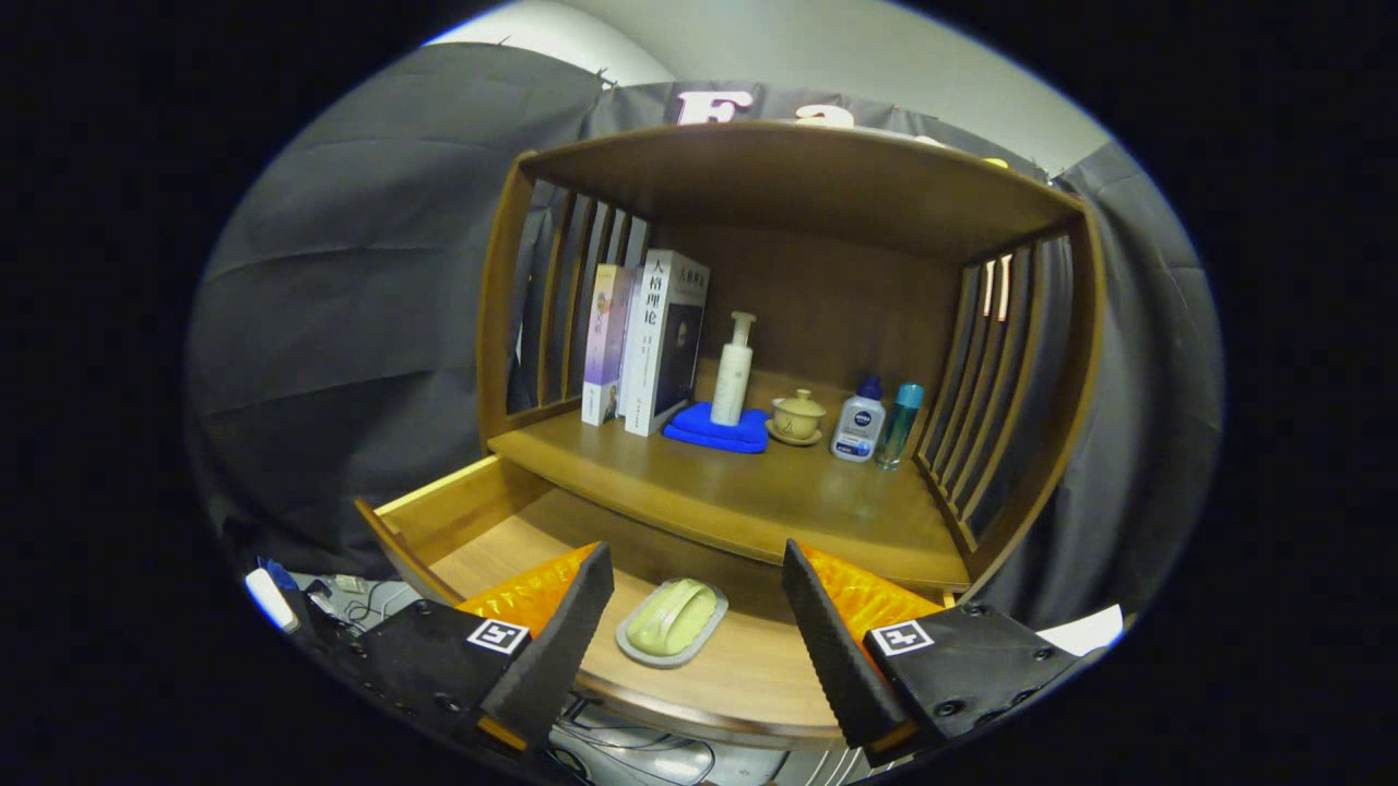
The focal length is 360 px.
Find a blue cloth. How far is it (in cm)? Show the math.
Pixel: (739, 438)
Opposite edges: (671, 419), (766, 434)
Span in the image = sqrt((766 - 671)^2 + (434 - 419)^2) = 96 px
True span ≈ 12.6 cm
Depth = focal length * true span / span in the image = 360 * 12.6 / 96 = 47.2 cm
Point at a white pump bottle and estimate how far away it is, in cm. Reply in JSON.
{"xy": [735, 364], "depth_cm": 48.5}
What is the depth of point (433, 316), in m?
0.672
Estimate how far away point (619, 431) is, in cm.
45.5
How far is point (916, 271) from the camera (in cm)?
45.4
